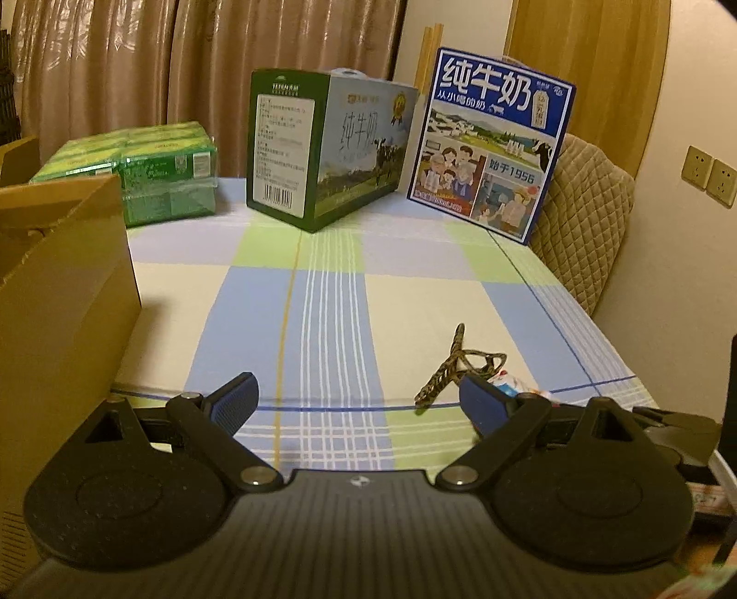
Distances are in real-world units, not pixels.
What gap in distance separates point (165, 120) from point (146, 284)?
3.953 ft

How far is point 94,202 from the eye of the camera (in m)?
0.169

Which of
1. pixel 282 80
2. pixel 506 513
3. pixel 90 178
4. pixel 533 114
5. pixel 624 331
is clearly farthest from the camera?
pixel 624 331

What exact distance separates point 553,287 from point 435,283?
0.627 feet

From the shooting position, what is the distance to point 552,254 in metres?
0.672

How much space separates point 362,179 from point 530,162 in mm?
265

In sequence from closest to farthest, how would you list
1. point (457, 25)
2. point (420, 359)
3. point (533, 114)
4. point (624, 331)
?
point (420, 359)
point (533, 114)
point (457, 25)
point (624, 331)

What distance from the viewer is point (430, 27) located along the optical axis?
76.4 centimetres

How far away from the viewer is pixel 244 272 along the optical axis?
34.6cm

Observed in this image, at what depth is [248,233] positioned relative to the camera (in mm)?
412

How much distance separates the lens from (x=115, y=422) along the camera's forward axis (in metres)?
0.073

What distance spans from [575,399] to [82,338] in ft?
1.294

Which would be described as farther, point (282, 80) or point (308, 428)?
point (282, 80)

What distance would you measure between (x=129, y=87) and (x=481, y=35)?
52.10 inches

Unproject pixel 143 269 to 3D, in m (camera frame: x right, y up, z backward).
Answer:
(-0.235, 0.025, -0.318)

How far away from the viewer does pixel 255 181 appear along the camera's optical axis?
44.1 cm

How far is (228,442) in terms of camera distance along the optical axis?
0.231 ft

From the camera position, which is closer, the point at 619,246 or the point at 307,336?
the point at 307,336

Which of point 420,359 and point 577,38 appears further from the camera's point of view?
point 577,38

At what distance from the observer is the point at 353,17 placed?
1.026 metres

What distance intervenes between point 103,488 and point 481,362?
29.6 cm

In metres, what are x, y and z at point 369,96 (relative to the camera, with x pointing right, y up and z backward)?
(0.012, 0.259, -0.404)

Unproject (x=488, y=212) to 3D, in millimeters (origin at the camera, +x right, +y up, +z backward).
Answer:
(213, 133, -532)
